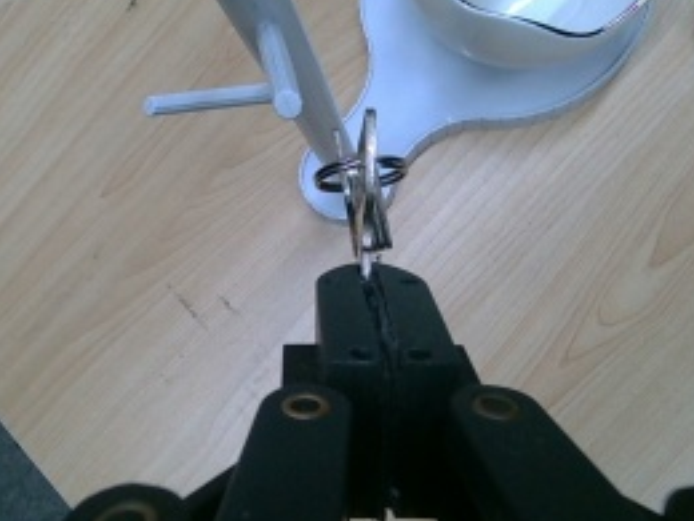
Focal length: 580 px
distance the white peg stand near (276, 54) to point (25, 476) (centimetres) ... 112.9
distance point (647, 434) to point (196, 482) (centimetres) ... 26.2
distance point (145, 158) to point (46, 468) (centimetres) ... 21.7
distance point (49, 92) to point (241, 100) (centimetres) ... 25.8
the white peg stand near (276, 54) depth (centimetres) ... 15.8
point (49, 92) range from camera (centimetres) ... 40.4
